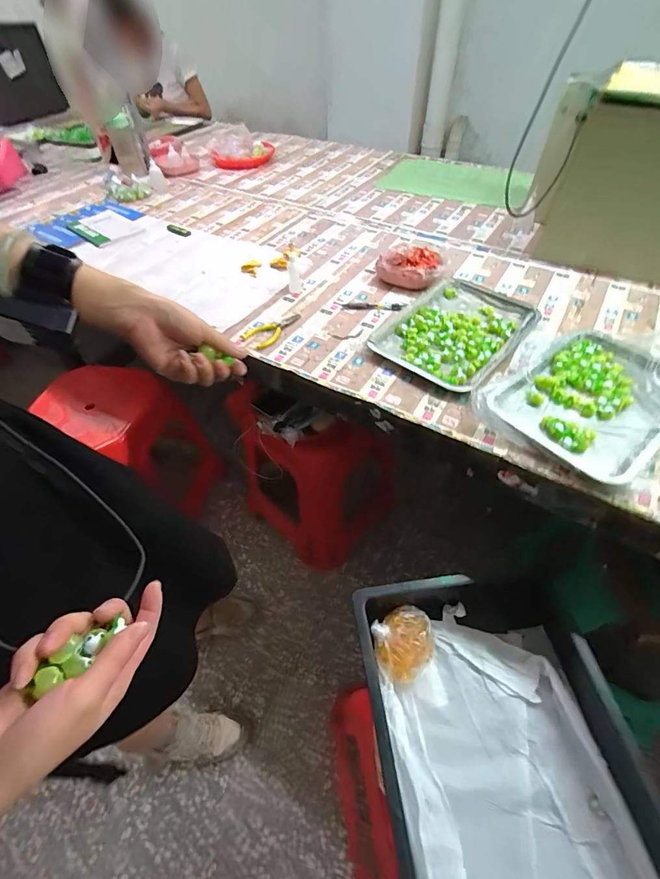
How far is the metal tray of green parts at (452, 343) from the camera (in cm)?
72.4
